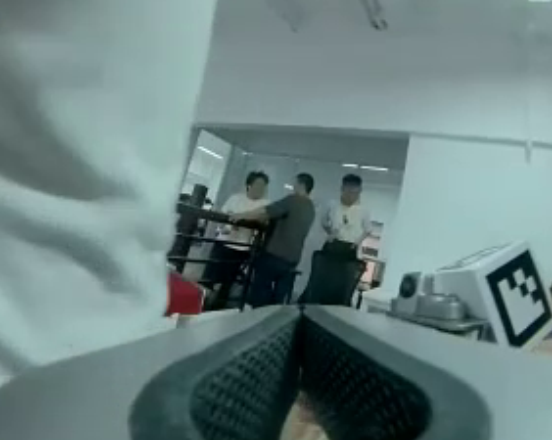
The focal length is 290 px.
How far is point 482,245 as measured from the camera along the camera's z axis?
211.3 centimetres

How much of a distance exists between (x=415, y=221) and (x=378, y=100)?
4.217 feet

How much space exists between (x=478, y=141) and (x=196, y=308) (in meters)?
2.497

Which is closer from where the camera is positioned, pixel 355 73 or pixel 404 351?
pixel 404 351

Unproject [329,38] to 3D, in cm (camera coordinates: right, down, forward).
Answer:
(64.9, -219.8, 309.9)

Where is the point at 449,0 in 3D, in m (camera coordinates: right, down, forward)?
(1.684, -2.048, 2.059)

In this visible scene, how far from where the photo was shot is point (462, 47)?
2.245 m

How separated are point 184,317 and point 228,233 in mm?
1962

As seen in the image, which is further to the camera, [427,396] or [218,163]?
[218,163]

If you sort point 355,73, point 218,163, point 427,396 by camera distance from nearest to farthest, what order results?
point 427,396 < point 355,73 < point 218,163

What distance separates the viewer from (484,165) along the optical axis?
83.98 inches

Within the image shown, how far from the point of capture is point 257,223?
2.870 meters

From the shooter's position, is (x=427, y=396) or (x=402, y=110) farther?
(x=402, y=110)

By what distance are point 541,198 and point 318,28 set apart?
10.258 ft

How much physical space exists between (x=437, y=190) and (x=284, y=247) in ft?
4.921

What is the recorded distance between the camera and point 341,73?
9.807 feet

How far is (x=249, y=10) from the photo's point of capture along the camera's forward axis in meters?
3.312

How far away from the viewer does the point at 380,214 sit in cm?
453.5

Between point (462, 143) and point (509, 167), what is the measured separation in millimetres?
453

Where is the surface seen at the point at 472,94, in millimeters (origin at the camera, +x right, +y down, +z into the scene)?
(1801, -1076, 2190)

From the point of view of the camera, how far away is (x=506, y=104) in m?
2.019

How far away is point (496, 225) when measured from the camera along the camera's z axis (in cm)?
206.5

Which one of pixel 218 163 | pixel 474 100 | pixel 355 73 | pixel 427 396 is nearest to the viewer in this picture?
pixel 427 396
